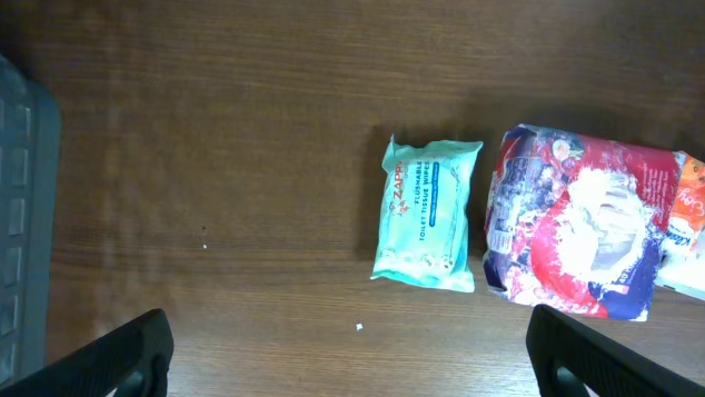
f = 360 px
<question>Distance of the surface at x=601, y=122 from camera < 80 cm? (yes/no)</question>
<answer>yes</answer>
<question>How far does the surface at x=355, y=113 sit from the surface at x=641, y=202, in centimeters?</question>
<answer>Approximately 23 cm.</answer>
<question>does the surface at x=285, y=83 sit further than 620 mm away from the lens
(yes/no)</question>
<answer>no</answer>
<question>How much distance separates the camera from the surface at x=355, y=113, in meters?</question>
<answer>Estimated at 0.32 m.</answer>
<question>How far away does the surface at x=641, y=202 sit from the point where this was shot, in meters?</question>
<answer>The camera is 0.26 m from the surface at x=641, y=202.</answer>
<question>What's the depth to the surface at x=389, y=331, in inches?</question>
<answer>Approximately 13 in.</answer>
